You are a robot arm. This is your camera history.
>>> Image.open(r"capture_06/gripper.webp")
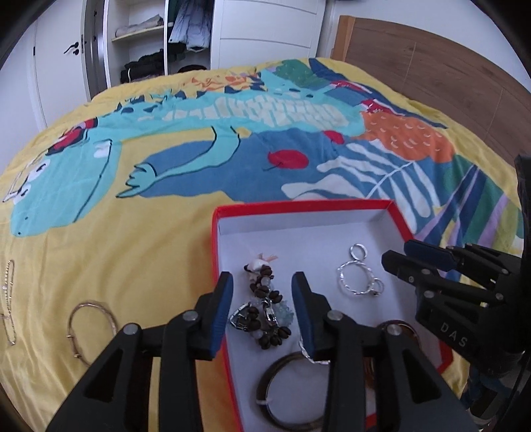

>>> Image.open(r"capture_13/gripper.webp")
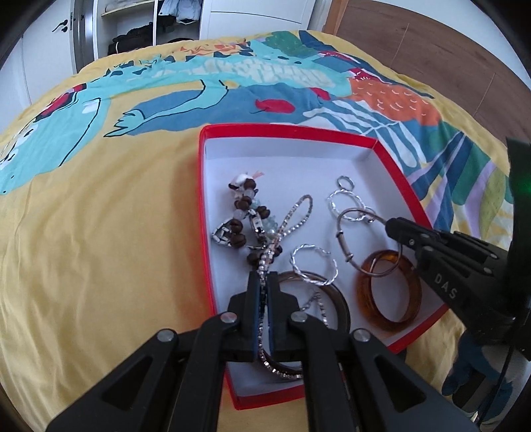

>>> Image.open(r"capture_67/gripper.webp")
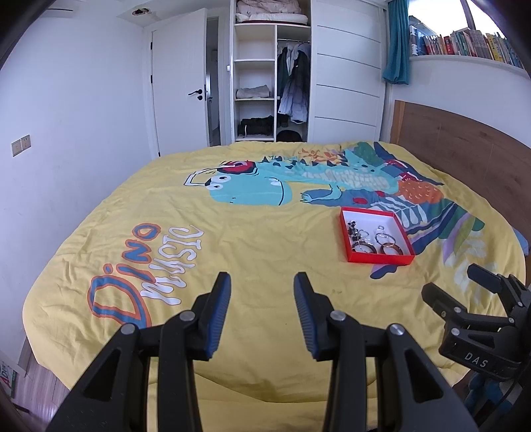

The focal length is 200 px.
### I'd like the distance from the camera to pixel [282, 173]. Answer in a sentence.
The z-distance from the camera to pixel [282, 173] is 93.1 cm.

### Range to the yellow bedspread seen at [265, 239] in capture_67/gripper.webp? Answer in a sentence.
Looking through the camera, the yellow bedspread seen at [265, 239] in capture_67/gripper.webp is about 56.4 cm away.

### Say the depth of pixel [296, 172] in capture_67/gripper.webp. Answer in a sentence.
Along the camera's viewing axis, pixel [296, 172] in capture_67/gripper.webp is 94.5 cm out.

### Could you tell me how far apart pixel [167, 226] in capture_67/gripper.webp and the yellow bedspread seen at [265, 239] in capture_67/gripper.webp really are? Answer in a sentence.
The real-world distance between pixel [167, 226] in capture_67/gripper.webp and the yellow bedspread seen at [265, 239] in capture_67/gripper.webp is approximately 31.2 cm.

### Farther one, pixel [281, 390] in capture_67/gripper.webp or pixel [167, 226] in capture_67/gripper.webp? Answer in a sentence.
Seen from the camera, of pixel [281, 390] in capture_67/gripper.webp and pixel [167, 226] in capture_67/gripper.webp the further one is pixel [167, 226] in capture_67/gripper.webp.

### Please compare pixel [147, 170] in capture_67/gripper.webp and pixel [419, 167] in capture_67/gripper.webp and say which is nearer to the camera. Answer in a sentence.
Of pixel [147, 170] in capture_67/gripper.webp and pixel [419, 167] in capture_67/gripper.webp, the shallower in depth is pixel [419, 167] in capture_67/gripper.webp.

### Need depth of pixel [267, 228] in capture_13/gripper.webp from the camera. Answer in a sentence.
The estimated depth of pixel [267, 228] in capture_13/gripper.webp from the camera is 14.9 cm.

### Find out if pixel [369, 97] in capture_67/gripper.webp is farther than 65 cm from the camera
Yes

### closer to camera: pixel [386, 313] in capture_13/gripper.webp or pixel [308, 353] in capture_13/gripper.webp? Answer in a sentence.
From the camera's viewpoint, the closer of pixel [386, 313] in capture_13/gripper.webp and pixel [308, 353] in capture_13/gripper.webp is pixel [308, 353] in capture_13/gripper.webp.

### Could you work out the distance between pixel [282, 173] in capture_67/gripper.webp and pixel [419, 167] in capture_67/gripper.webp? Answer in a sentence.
The Euclidean distance from pixel [282, 173] in capture_67/gripper.webp to pixel [419, 167] in capture_67/gripper.webp measures 79.9 cm.

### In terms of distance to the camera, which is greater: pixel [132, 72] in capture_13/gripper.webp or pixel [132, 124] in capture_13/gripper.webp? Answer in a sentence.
Measured from the camera, the farther of pixel [132, 72] in capture_13/gripper.webp and pixel [132, 124] in capture_13/gripper.webp is pixel [132, 72] in capture_13/gripper.webp.

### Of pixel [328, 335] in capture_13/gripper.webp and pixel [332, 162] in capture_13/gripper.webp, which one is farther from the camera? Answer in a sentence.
Looking at pixel [332, 162] in capture_13/gripper.webp and pixel [328, 335] in capture_13/gripper.webp, the one further back is pixel [332, 162] in capture_13/gripper.webp.

